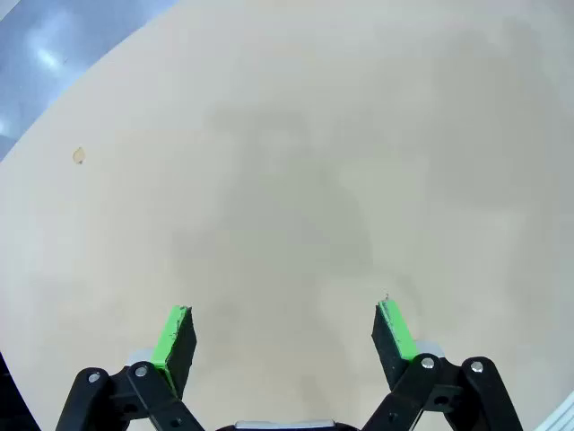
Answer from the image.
Does the floor at (54, 46) lie farther from the camera than the surface at (316, 223)? Return a boolean.
true
Give me the depth of the surface at (42, 133).
Approximately 29.8 cm.
The surface at (239, 36) is how far from the camera?
Estimated at 28.4 cm.
distance the surface at (485, 72) and the floor at (54, 46)
Close to 219.8 cm.
the surface at (318, 42) or the surface at (353, 397) nearer to camera
The surface at (353, 397) is the nearer one.
How far away does the surface at (234, 294) sit from the point where this was shot?
The depth is 25.4 cm.
